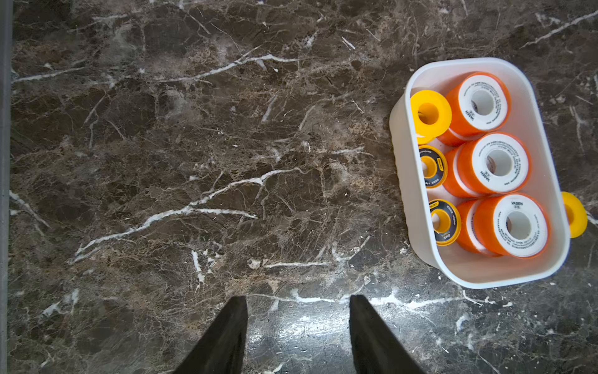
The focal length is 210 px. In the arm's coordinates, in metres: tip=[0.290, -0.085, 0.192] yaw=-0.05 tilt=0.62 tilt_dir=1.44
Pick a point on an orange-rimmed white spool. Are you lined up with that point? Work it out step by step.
Orange-rimmed white spool: pixel (478, 99)
Going straight down, the gripper lands at: (288, 249)
Offset right in the picture ≈ 0.249 m
Offset up in the picture ≈ 0.183 m
Picture right, in the arm's axes = (cos(yaw), sin(yaw)) = (cos(-0.05), sin(-0.05)) = (0.999, -0.050)
Picture up, in the arm's axes = (-sin(yaw), cos(yaw)) = (0.050, 0.999)
Move = offset right × picture right + offset up × picture up = 0.249 × (0.999, -0.050) + 0.183 × (0.050, 0.999) = (0.258, 0.170) m
Target = tip + move = (0.290, -0.085) + (0.258, 0.170) = (0.548, 0.085) m
Distance to move = √(0.258² + 0.170²) = 0.309 m
Lined up (within 0.02 m)? 0.309 ≥ 0.02, so no
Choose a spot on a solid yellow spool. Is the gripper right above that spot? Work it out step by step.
Solid yellow spool: pixel (430, 107)
Going straight down, the gripper lands at: (288, 249)
Offset right in the picture ≈ 0.183 m
Offset up in the picture ≈ 0.171 m
Picture right, in the arm's axes = (cos(yaw), sin(yaw)) = (cos(-0.05), sin(-0.05)) = (0.999, -0.050)
Picture up, in the arm's axes = (-sin(yaw), cos(yaw)) = (0.050, 0.999)
Move = offset right × picture right + offset up × picture up = 0.183 × (0.999, -0.050) + 0.171 × (0.050, 0.999) = (0.191, 0.162) m
Target = tip + move = (0.290, -0.085) + (0.191, 0.162) = (0.481, 0.077) m
Distance to move = √(0.191² + 0.162²) = 0.250 m
Lined up (within 0.02 m)? 0.250 ≥ 0.02, so no
